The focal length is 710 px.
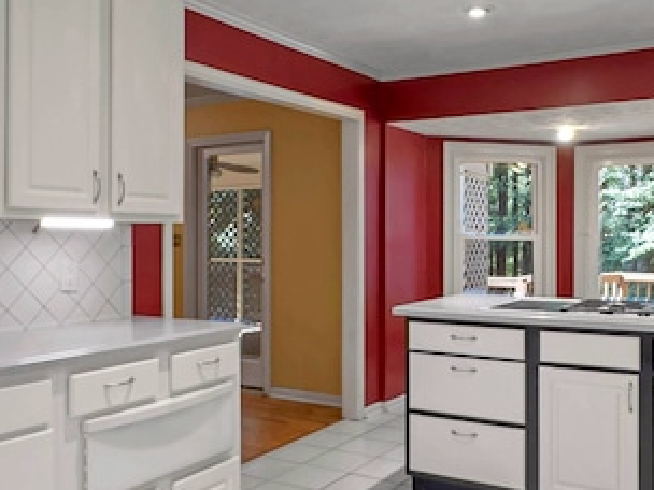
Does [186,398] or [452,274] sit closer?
[186,398]

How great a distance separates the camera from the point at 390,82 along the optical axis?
4954 mm

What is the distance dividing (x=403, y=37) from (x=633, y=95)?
4.47ft

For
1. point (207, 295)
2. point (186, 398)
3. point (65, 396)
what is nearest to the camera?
point (65, 396)

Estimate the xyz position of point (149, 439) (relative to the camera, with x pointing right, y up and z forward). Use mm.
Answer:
(-617, -679, 2503)

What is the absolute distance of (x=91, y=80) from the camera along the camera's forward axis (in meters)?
2.60

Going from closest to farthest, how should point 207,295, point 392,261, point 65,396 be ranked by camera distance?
point 65,396 < point 392,261 < point 207,295

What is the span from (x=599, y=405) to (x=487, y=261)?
106 inches

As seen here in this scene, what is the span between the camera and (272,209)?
5523 millimetres

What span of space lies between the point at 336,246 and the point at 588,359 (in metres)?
2.40

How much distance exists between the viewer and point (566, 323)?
3.10m

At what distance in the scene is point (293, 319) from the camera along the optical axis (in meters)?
5.44

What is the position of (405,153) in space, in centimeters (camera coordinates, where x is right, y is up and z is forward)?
(59, 68, 524)

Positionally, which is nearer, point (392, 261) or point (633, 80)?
point (633, 80)

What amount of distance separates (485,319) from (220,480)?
1.37 metres

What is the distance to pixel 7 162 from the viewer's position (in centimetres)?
234

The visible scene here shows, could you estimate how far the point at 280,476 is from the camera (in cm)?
385

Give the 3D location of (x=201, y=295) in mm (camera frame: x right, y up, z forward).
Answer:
(-1061, -428, 6054)

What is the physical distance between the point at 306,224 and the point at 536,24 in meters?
2.29

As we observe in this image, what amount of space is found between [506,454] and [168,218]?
1854 mm

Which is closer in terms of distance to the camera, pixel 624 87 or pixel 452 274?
pixel 624 87

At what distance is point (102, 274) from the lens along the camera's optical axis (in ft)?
10.1

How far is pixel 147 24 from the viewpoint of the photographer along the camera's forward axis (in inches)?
111
